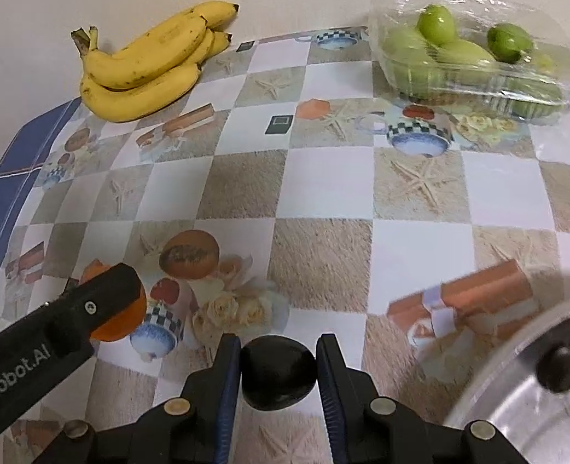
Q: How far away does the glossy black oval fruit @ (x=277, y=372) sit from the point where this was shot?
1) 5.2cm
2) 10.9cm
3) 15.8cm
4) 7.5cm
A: 2
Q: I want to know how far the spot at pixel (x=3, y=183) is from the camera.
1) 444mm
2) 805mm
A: 1
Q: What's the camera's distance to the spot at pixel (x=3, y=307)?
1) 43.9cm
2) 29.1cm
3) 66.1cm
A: 2
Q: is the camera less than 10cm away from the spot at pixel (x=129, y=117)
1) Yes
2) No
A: 2
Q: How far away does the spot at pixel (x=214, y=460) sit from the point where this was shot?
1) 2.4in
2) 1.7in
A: 1
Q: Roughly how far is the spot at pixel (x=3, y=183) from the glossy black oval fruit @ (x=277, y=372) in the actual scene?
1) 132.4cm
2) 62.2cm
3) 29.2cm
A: 2
